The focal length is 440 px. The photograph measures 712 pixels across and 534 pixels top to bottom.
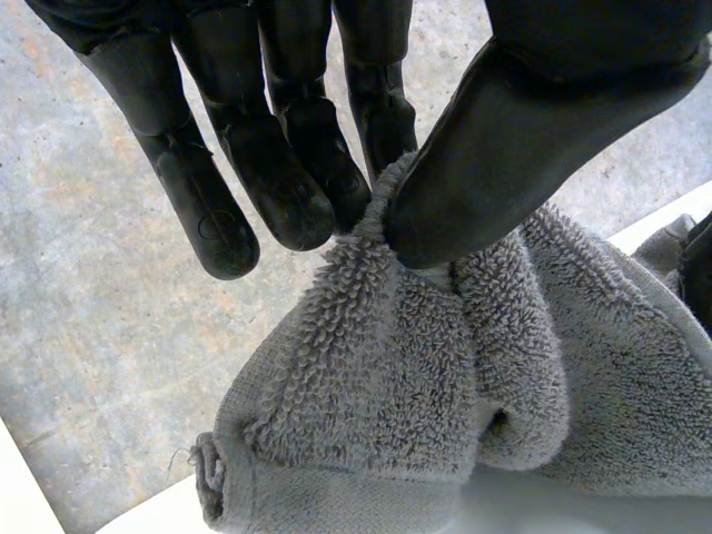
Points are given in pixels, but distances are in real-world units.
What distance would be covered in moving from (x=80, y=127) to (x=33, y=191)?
10.2 cm

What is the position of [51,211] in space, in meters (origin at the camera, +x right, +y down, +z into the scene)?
(-0.392, -0.075, 0.555)

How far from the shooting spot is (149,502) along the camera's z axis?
0.557 m

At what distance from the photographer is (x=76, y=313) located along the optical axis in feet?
1.830

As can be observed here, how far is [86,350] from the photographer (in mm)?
559

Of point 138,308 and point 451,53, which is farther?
point 451,53

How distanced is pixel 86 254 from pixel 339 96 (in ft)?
1.370

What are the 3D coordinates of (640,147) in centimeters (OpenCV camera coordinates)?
(52.4, -22.8, 80.1)

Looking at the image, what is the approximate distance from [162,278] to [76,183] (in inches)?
6.47

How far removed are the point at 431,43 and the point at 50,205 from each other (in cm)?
60.3

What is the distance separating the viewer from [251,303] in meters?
0.614

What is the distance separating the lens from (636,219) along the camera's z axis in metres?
0.791

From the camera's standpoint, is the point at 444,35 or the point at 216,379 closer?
the point at 216,379

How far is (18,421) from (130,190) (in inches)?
12.58

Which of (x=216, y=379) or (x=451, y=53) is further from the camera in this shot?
(x=451, y=53)

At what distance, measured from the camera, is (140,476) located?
570mm

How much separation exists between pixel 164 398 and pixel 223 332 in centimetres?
11.5

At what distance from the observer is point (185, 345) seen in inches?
23.21

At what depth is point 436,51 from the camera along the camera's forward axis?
704mm

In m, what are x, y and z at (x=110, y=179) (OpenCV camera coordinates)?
(-0.326, -0.121, 0.574)

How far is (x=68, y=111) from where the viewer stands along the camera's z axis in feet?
1.853
